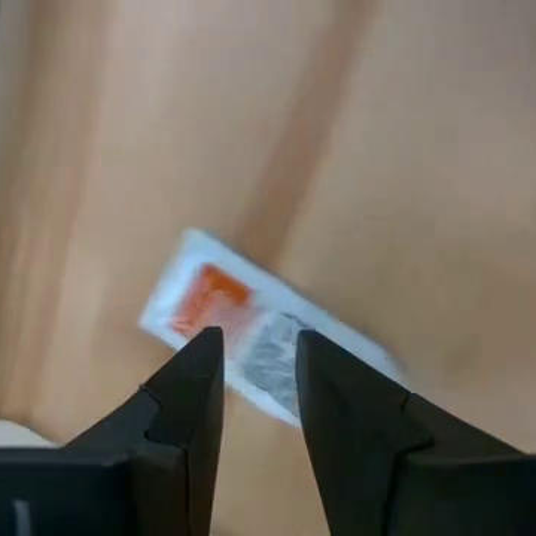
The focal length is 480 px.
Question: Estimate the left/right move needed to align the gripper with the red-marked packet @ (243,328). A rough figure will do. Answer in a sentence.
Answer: It comes to 5 mm left.

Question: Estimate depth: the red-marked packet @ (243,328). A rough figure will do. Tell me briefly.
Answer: 121 mm, roughly.

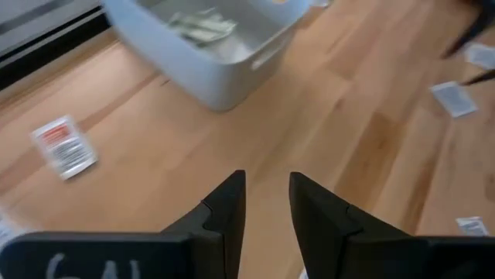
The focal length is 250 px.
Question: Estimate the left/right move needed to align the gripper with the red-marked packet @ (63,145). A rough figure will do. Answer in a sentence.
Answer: It comes to 181 mm left.

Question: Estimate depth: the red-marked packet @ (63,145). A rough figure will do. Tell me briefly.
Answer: 228 mm, roughly.

